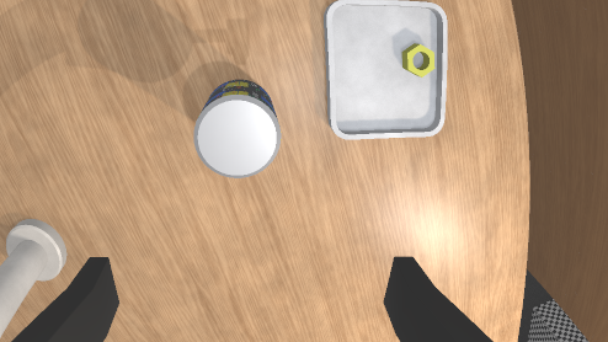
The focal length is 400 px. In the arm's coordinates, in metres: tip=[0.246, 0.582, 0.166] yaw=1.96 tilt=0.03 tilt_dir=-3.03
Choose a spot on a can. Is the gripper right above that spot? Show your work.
Can: at (238, 129)
Spot straight below the gripper: (249, 133)
Offset right in the image: about -0.009 m
Offset up in the image: about 0.004 m
Image right, in the arm's axes = (cos(yaw), sin(yaw)) = (cos(1.96), sin(1.96)) = (-0.379, 0.925)
Image up, in the arm's axes = (-sin(yaw), cos(yaw)) = (-0.925, -0.379)
Move = offset right * image right + offset up * image up = -0.009 * (-0.379, 0.925) + 0.004 * (-0.925, -0.379) = (0.000, -0.010) m
New position = tip + move = (0.246, 0.582) + (0.000, -0.010) = (0.246, 0.572) m
Length of the move = sqrt(0.000^2 + (-0.010)^2) = 0.010 m
Lined up (within 0.02 m)? 0.010 < 0.02, so yes
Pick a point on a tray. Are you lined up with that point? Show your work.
Tray: at (377, 69)
Spot straight below the gripper: (249, 133)
Offset right in the image: about 0.139 m
Offset up in the image: about 0.049 m
Image right, in the arm's axes = (cos(yaw), sin(yaw)) = (cos(1.96), sin(1.96)) = (-0.379, 0.925)
Image up, in the arm's axes = (-sin(yaw), cos(yaw)) = (-0.925, -0.379)
Move = offset right * image right + offset up * image up = 0.139 * (-0.379, 0.925) + 0.049 * (-0.925, -0.379) = (-0.098, 0.110) m
New position = tip + move = (0.246, 0.582) + (-0.098, 0.110) = (0.148, 0.692) m
Length of the move = sqrt((-0.098)^2 + 0.110^2) = 0.147 m
Lined up (within 0.02 m)? 0.147 >= 0.02, so no
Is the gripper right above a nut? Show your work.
Nut: at (426, 63)
Spot straight below the gripper: (249, 133)
Offset right in the image: about 0.193 m
Offset up in the image: about 0.062 m
Image right, in the arm's axes = (cos(yaw), sin(yaw)) = (cos(1.96), sin(1.96)) = (-0.379, 0.925)
Image up, in the arm's axes = (-sin(yaw), cos(yaw)) = (-0.925, -0.379)
Move = offset right * image right + offset up * image up = 0.193 * (-0.379, 0.925) + 0.062 * (-0.925, -0.379) = (-0.130, 0.155) m
New position = tip + move = (0.246, 0.582) + (-0.130, 0.155) = (0.116, 0.737) m
Length of the move = sqrt((-0.130)^2 + 0.155^2) = 0.202 m
Lined up (within 0.02 m)? 0.202 >= 0.02, so no
